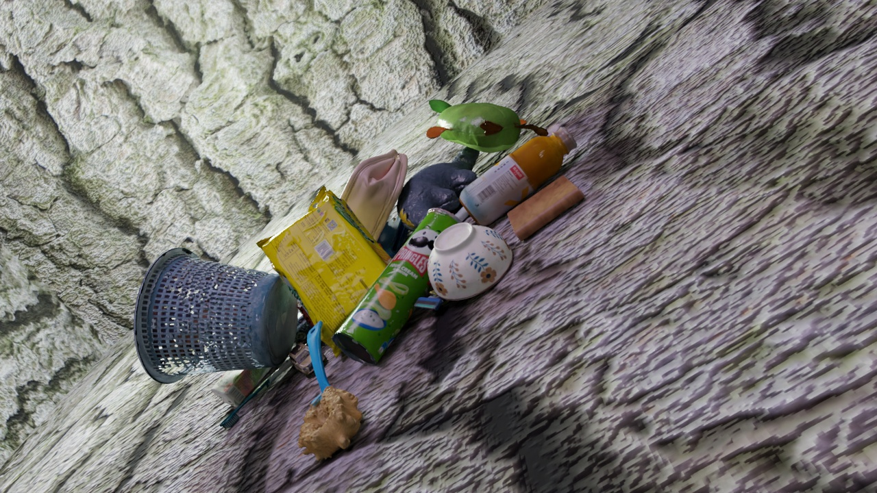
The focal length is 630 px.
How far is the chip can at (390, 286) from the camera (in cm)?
86.5
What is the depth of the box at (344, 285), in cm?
104.2
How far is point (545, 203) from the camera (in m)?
0.848
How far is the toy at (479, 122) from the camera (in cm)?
118.1
